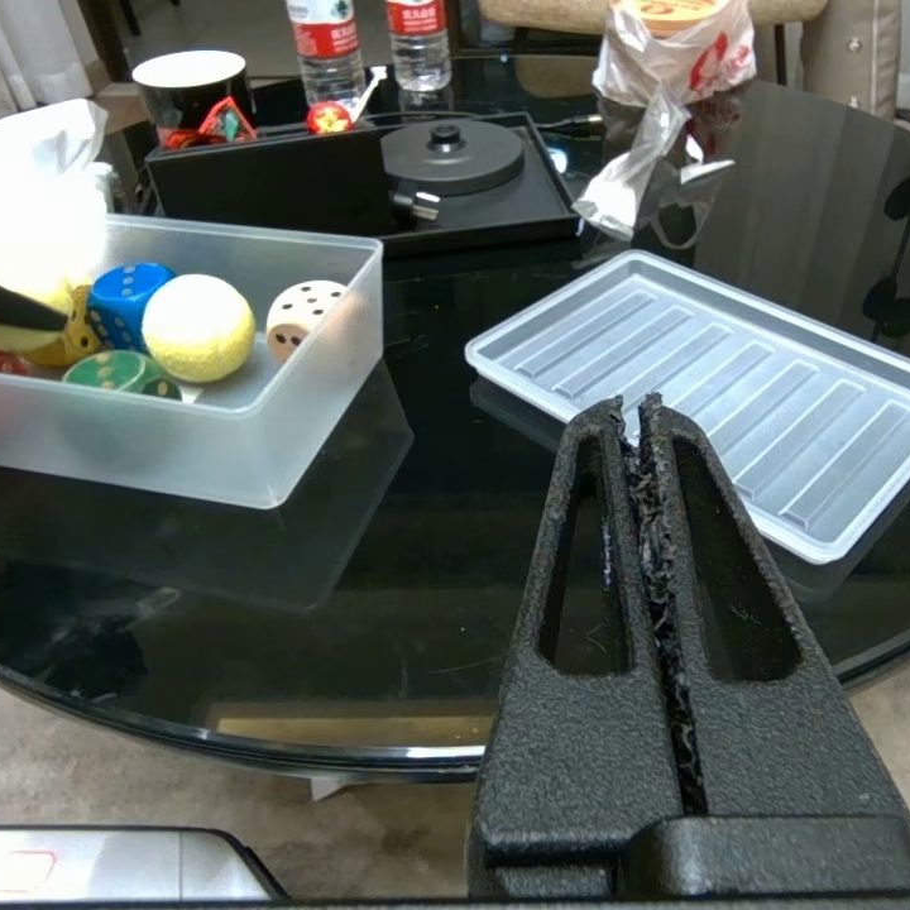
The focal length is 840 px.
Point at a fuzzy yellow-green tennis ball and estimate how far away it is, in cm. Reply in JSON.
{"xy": [199, 326], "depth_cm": 47.7}
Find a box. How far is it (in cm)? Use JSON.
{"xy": [221, 446], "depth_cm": 39.6}
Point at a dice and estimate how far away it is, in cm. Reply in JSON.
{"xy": [120, 292], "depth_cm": 50.3}
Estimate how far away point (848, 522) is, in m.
0.424
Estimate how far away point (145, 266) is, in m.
0.518
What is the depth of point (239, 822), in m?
0.724
